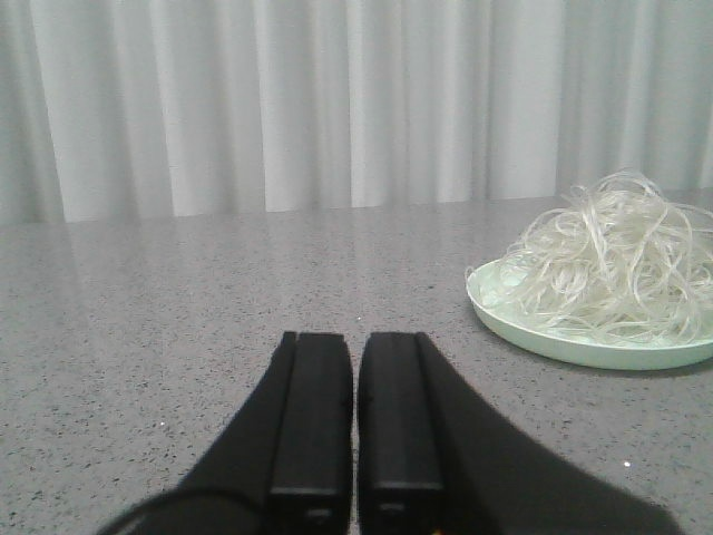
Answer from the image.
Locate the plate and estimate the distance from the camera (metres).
(535,340), 0.342 m
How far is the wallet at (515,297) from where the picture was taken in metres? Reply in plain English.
I don't see the wallet anywhere in the frame.
